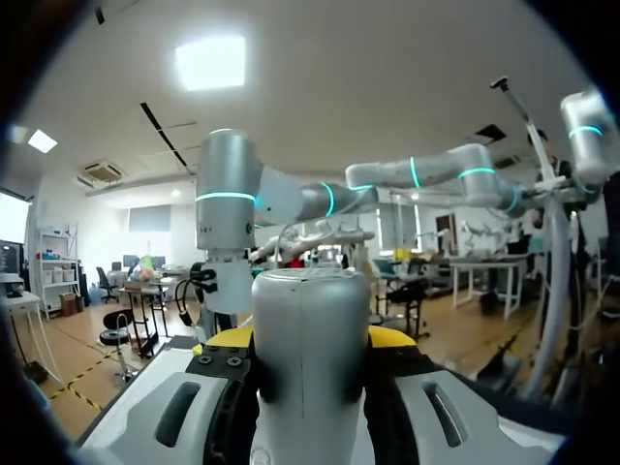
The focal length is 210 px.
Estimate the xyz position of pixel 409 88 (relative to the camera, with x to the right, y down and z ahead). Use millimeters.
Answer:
(996, -1596, 1560)

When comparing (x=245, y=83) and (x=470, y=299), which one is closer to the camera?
(x=245, y=83)

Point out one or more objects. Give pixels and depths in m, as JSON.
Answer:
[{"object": "probe", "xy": [311, 358], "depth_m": 0.068}]

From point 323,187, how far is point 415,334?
2.126 meters

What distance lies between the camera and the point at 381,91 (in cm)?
167.7

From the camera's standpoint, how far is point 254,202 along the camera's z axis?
0.306m

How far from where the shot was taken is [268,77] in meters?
1.454

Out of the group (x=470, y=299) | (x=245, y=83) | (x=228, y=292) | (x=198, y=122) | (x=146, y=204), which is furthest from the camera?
(x=146, y=204)

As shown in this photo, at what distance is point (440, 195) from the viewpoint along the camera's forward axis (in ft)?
14.799

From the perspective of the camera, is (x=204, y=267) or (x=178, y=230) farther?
(x=178, y=230)

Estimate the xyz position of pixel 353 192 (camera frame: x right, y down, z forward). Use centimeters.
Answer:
(11.4, -14.2, 59.7)

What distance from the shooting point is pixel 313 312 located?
0.226 feet

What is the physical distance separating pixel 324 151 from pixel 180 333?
3.489m

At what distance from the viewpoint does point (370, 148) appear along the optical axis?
3015 mm

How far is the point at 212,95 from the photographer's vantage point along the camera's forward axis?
1519mm

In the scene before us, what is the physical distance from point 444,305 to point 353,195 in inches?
128.56

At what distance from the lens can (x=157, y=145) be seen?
2.070m

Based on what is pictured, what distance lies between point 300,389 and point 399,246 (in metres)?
4.874
